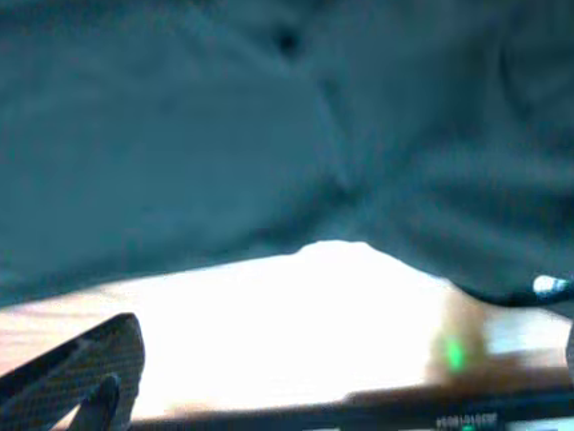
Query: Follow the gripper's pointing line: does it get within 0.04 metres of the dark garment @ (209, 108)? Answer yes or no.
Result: no
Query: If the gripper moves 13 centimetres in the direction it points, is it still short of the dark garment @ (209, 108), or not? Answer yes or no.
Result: yes
